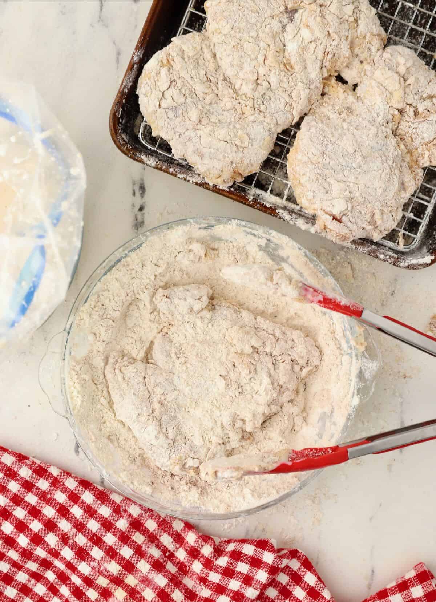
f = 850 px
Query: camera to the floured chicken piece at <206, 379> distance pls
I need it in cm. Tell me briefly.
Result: Maybe 67.9 cm.
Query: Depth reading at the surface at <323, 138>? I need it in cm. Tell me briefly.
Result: Depth: 64.0 cm.
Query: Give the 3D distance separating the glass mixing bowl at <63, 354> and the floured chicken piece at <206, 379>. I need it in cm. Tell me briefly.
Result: Straight line: 11.6 cm.
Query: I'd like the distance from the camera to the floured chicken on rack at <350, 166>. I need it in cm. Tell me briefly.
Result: Depth: 64.1 cm.
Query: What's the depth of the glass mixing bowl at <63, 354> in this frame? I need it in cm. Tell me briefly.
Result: I'd say 67.7 cm.
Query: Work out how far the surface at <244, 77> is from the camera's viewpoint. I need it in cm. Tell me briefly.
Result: It's 63.7 cm away.
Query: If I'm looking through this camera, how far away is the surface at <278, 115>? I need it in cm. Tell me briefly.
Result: About 64.2 cm.
